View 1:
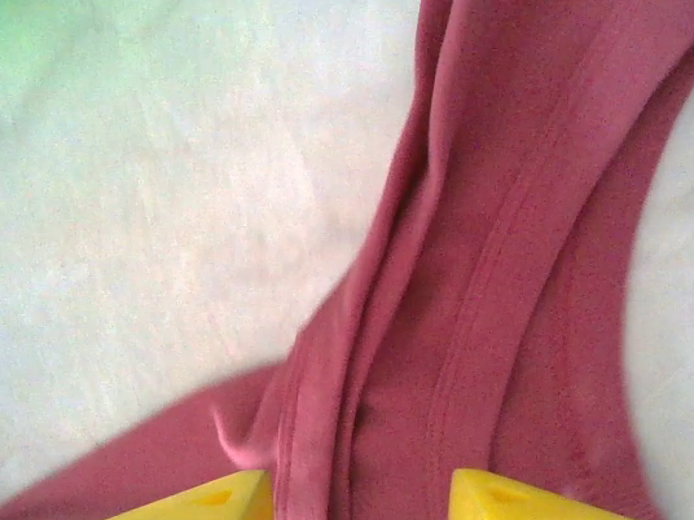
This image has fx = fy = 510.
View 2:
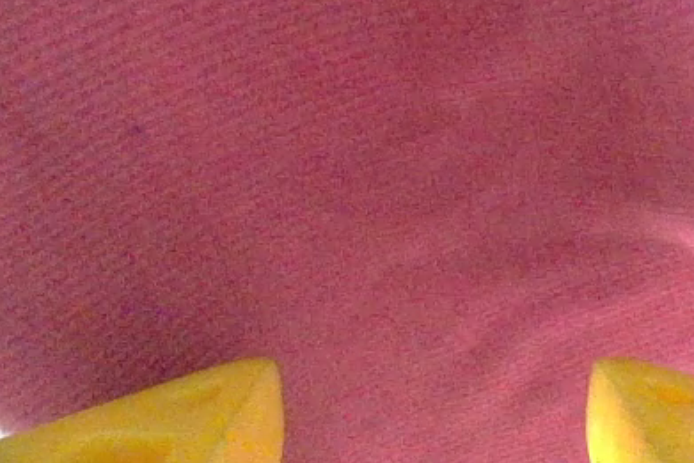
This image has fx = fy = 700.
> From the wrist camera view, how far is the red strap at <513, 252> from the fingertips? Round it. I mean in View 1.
9 centimeters.
